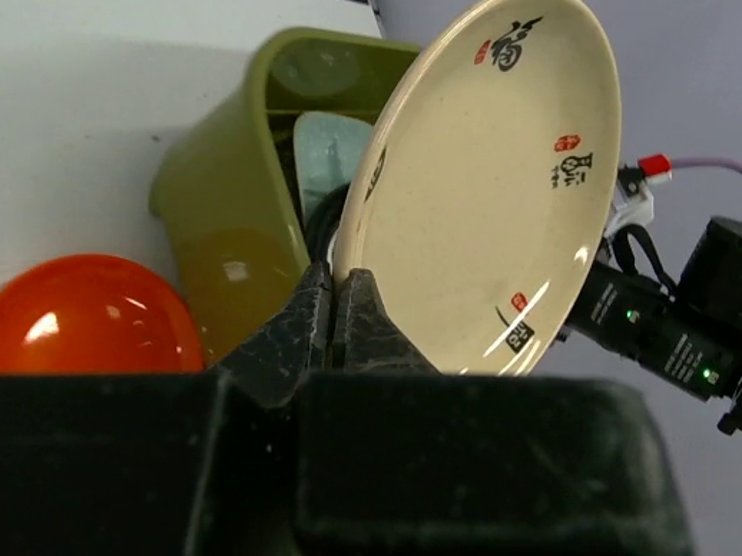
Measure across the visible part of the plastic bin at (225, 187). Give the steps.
Actual span: about 21.5 cm
Opposite edges: (188, 301), (329, 32)
Span in pixels = sqrt((329 - 188)^2 + (301 - 32)^2) = 304 px
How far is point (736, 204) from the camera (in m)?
0.601
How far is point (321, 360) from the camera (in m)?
0.089
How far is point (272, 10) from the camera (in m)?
0.618
